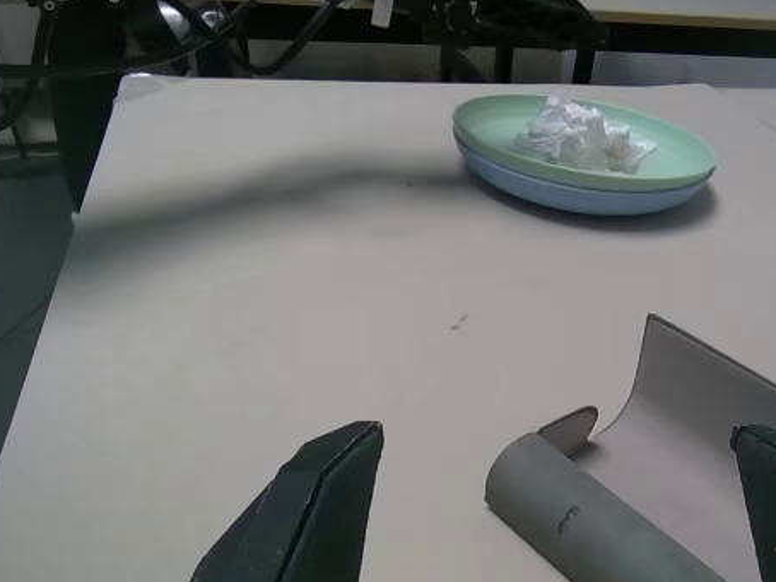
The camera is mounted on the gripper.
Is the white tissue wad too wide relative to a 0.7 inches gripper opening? Yes
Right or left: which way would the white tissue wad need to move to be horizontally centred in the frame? Left
